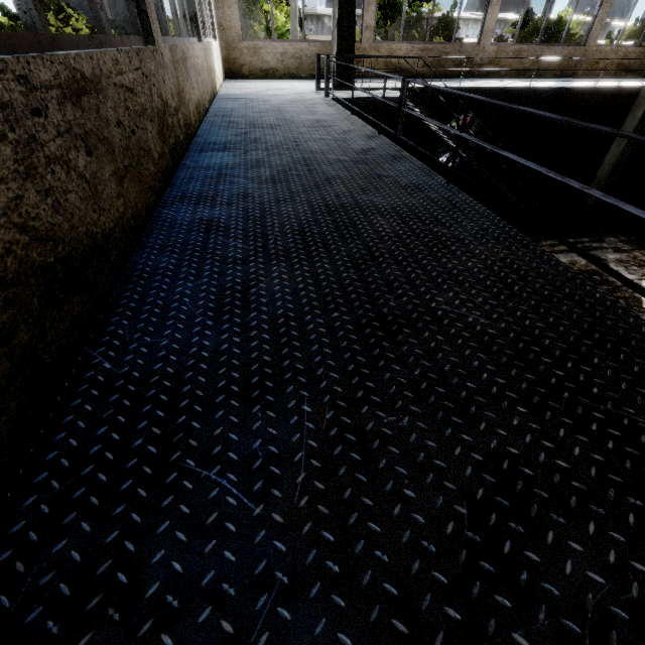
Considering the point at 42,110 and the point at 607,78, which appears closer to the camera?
the point at 42,110

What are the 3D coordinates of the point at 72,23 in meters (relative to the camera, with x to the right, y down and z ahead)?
(-36.98, -44.13, 47.62)

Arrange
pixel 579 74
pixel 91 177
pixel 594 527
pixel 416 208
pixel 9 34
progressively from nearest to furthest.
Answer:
pixel 594 527 < pixel 9 34 < pixel 91 177 < pixel 416 208 < pixel 579 74

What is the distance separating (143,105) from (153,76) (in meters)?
0.58

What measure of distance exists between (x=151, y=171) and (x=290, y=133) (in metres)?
2.66

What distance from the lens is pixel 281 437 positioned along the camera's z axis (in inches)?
41.1

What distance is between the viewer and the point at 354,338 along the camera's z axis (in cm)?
140

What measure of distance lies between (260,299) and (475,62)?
1419 centimetres

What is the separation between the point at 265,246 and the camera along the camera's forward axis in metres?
2.01

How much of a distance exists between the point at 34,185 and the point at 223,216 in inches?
49.9

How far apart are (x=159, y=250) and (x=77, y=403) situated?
43.4 inches

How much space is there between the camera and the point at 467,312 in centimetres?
154

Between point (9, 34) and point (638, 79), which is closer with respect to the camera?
point (9, 34)

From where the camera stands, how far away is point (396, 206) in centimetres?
253

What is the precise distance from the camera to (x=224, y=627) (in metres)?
0.71

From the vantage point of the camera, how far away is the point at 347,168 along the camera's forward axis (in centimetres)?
325

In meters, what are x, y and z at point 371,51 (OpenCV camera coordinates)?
(1.59, -8.78, 10.47)

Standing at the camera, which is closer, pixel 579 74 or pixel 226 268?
pixel 226 268

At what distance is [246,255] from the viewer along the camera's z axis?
192 centimetres

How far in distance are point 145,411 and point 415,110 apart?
9.66 metres

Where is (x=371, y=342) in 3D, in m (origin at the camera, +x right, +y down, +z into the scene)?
(0.21, 0.08, 1.38)

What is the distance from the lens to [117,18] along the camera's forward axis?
8.95 feet

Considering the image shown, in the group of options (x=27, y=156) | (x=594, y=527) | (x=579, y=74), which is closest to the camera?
(x=594, y=527)
